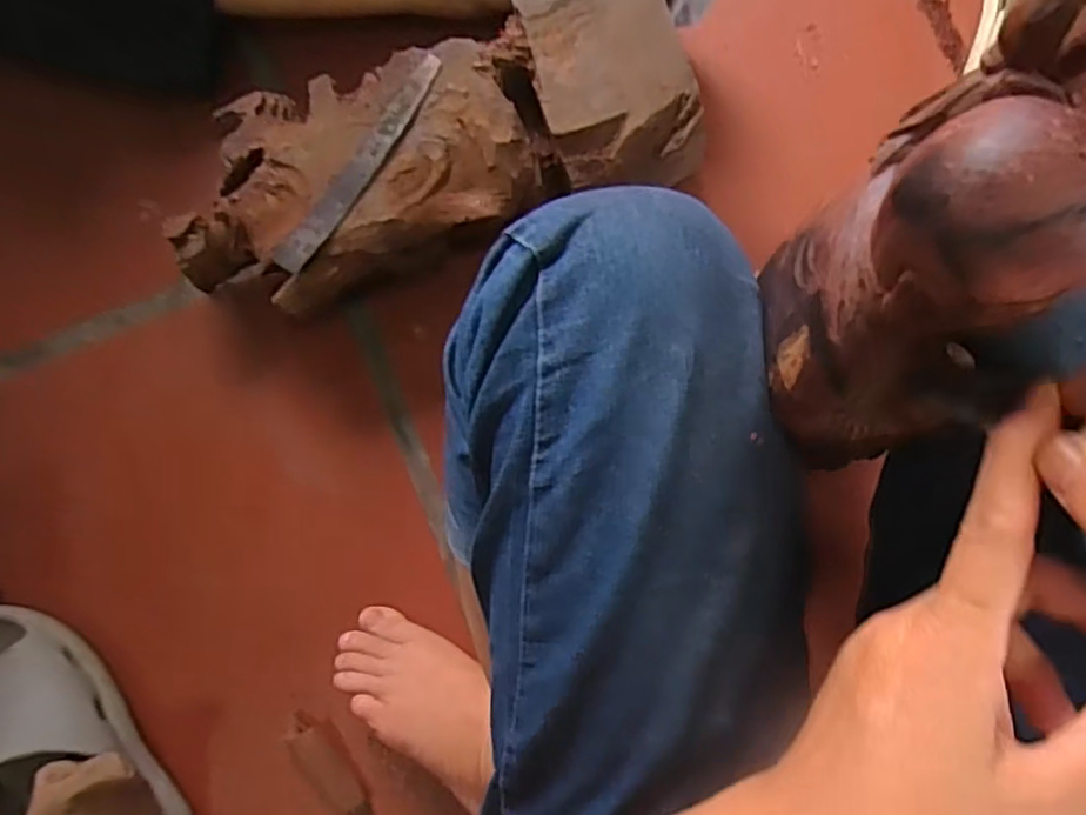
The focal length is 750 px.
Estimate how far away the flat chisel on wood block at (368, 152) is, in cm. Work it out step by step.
Endpoints: (441, 62), (282, 271)
Real size ≈ 17.8 cm
Size in the image = √((441 − 282)² + (271 − 62)²) = 263 px
Distance from the camera = focal length × real size ÷ size in the image = 750 × 17.8 ÷ 263 = 50.8 cm
